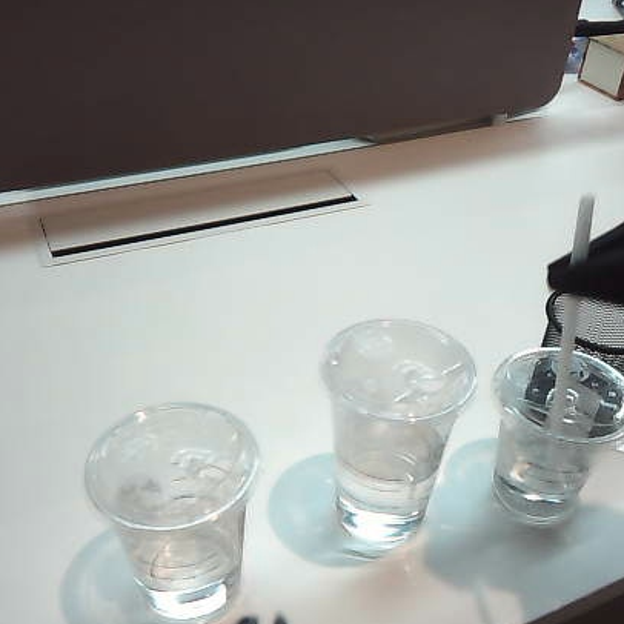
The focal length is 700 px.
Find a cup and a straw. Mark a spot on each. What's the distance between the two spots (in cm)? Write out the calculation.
Cup: at (169, 472), depth ~ 38.8 cm
Straw: at (583, 229), depth ~ 36.7 cm
Difference across the image ~ 25.7 cm
Depth difference = 38.8 - 36.7 = 2.1 cm
Distance = sqrt(difference across the image**2 + depth difference**2) = sqrt(25.7**2 + 2.1**2) = 25.8 cm
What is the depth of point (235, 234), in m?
0.822
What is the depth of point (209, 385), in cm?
62.4
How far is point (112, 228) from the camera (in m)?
0.821
